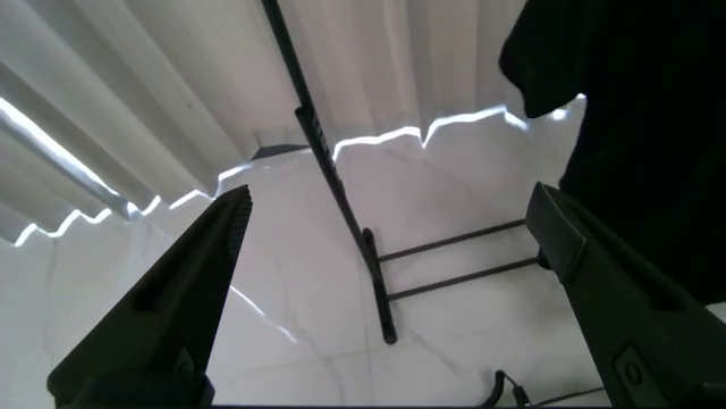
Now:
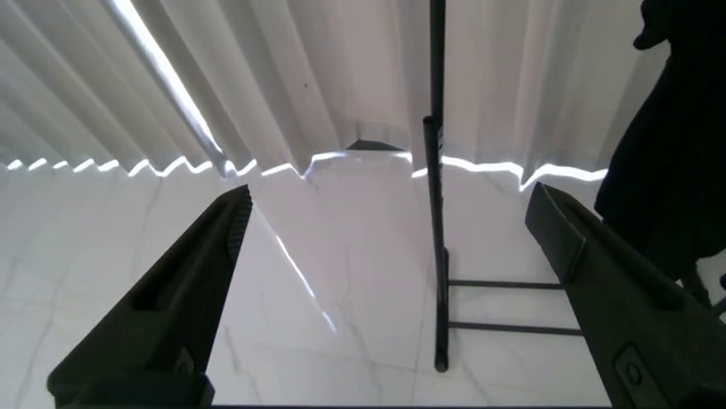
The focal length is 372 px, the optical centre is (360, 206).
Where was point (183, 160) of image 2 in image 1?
[77, 214]
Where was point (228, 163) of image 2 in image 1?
[129, 204]
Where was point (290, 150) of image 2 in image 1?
[193, 175]
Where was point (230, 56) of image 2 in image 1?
[96, 93]
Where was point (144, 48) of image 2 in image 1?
out of view
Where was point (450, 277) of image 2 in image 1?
[379, 254]
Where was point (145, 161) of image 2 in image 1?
[32, 226]
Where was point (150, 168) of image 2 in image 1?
[40, 232]
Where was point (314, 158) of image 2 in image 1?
[221, 177]
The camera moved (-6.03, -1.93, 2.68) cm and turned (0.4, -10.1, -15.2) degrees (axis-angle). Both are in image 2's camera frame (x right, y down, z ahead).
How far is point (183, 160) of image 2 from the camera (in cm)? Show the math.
In image 1: (77, 214)
Lens distortion: small
Corrected for the turn = (77, 214) rotated by (-0.4, 10.1, 15.2) degrees = (175, 157)
Disparity in x = 175 - 183 = -8 px, too small to triangulate
Estimated depth ≈ 179.8 cm
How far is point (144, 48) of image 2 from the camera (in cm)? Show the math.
In image 1: out of view, so can't triangulate
Estimated depth ≈ 126.6 cm
